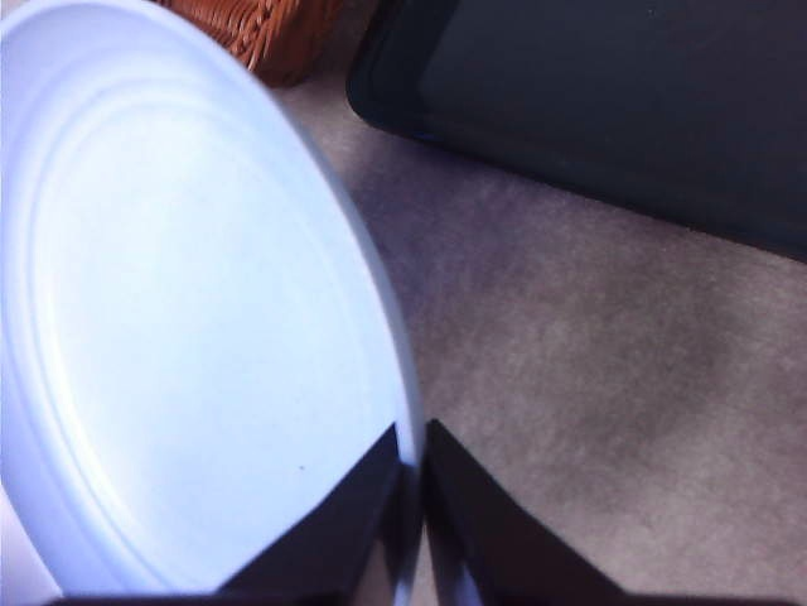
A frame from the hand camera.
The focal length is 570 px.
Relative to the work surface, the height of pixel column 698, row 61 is 0.00 meters.
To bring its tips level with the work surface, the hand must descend 0.12 meters.
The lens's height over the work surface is 0.23 meters.
